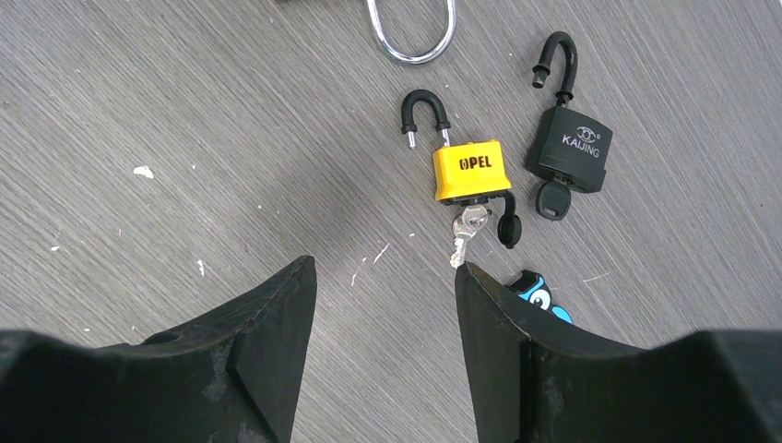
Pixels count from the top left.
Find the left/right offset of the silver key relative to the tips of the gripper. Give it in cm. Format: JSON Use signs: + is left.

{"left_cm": -5.7}

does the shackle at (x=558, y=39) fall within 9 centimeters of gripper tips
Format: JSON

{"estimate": false}

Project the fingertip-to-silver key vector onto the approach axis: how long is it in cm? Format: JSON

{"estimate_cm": 9.6}

